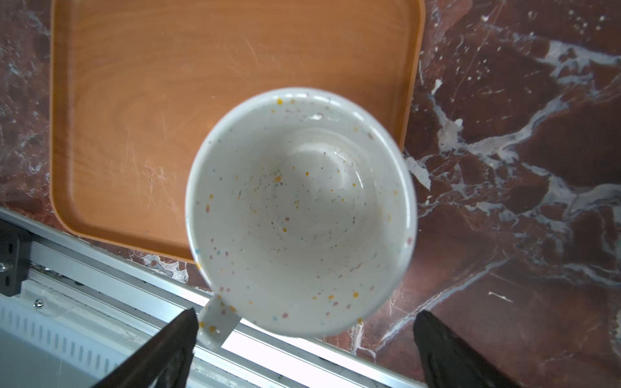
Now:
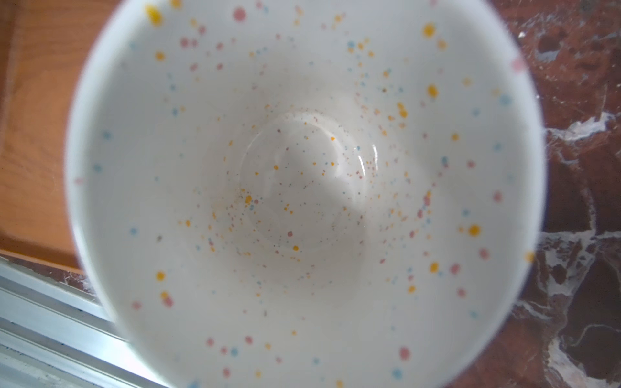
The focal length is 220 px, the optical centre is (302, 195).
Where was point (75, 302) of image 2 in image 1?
[141, 275]
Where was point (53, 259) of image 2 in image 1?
[119, 240]
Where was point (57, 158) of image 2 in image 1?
[112, 157]
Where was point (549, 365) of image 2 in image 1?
[619, 335]
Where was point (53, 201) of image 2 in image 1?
[113, 193]
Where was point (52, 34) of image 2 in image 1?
[95, 49]
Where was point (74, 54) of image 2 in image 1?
[113, 64]
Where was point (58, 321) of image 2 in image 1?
[129, 290]
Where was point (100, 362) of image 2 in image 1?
[163, 323]
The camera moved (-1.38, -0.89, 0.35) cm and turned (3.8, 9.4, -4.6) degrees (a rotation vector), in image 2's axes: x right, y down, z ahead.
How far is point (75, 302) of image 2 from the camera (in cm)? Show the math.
Same point in image 1: (141, 275)
Lens distortion: small, but non-square pixels can throw off triangulation
Depth ≈ 18.1 cm
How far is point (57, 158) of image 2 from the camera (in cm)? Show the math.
Same point in image 1: (112, 157)
Lens distortion: small
Without the rotation = (112, 157) rotated by (-3.8, -9.4, 4.6) degrees = (45, 147)
Disparity in x = 45 - 57 = -12 px
Pixels from centre = 45 - 302 = -257 px
Depth = (focal length * move right - pixels from centre * move ahead) / disparity = (220 * (-1.38) - (-257) * 0.35) / (-12) = (-303.6 - (-89.95)) / (-12) = -213.65 / (-12) = 17.8 cm
